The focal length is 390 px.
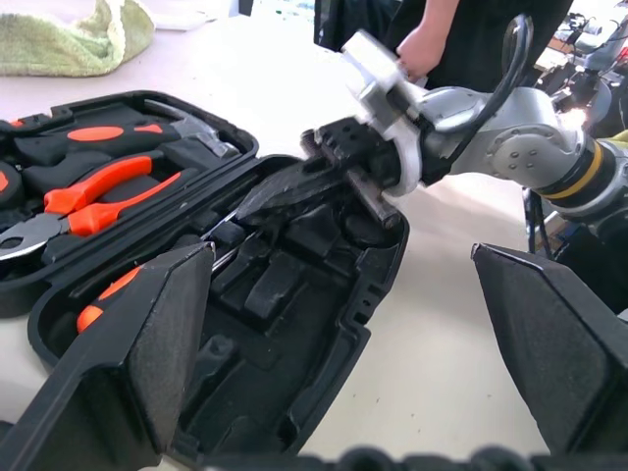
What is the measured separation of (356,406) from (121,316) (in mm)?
169

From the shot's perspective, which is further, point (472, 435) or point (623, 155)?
point (623, 155)

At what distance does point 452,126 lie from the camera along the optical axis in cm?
23.7

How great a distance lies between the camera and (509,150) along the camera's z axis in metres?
0.25

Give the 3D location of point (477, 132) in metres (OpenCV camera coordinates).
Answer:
(0.104, -0.065, 0.243)

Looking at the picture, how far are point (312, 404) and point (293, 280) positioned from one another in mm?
73

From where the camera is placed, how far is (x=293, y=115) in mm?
431

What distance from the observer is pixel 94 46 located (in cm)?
39.3

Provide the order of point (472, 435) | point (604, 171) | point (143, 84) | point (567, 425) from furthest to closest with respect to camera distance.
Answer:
point (143, 84) → point (604, 171) → point (472, 435) → point (567, 425)

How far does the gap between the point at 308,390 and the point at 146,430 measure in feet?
0.44

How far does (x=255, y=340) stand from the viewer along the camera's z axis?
0.21 m

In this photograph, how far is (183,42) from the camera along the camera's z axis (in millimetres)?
507

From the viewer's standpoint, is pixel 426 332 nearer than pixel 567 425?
No

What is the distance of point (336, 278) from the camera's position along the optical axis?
252mm

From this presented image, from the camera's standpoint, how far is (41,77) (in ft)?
1.24

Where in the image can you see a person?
(432, 40)

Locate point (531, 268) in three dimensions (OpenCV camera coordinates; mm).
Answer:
(45, 7, 79)

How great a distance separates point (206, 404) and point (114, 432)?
4.90 inches
